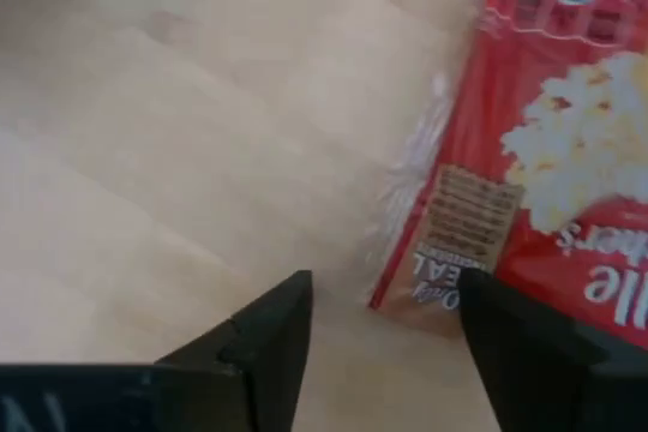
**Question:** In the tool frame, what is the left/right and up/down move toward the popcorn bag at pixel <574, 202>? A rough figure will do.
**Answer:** right: 2 inches, up: 1 inch

